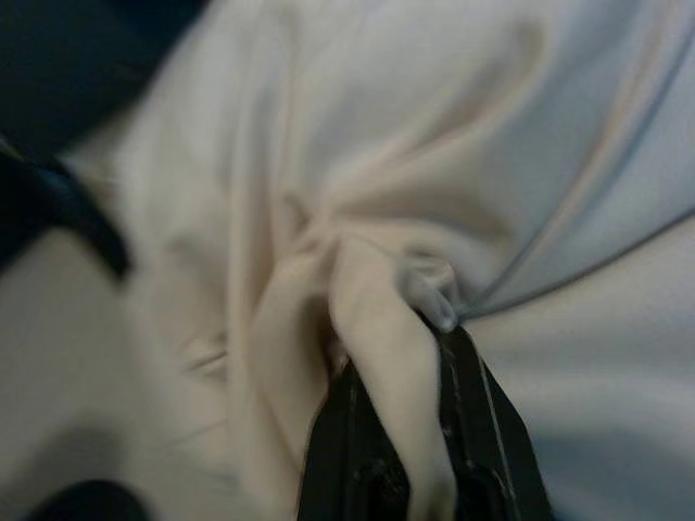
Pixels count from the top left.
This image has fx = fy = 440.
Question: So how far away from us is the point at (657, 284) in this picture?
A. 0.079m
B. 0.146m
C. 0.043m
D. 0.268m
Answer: A

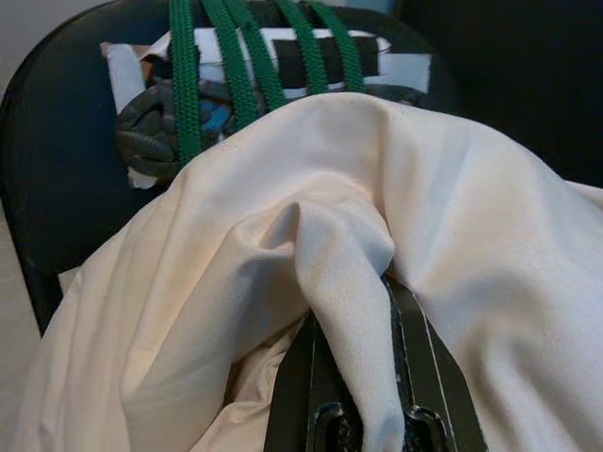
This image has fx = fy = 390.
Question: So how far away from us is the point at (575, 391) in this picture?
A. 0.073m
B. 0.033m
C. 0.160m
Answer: A

